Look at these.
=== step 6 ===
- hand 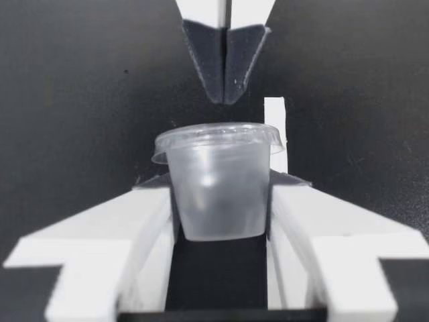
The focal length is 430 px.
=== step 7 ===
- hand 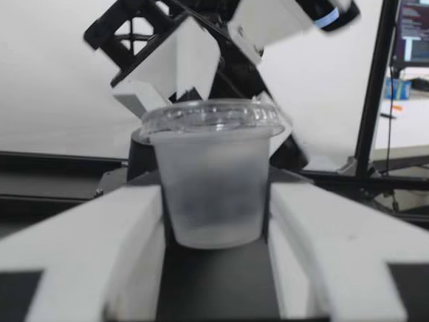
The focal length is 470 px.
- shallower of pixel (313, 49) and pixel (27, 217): pixel (27, 217)
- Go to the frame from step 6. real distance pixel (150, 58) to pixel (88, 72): 2.4 centimeters
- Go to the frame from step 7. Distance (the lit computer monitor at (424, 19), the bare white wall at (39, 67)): 117.4 centimeters
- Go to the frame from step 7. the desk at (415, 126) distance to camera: 118.7 centimeters
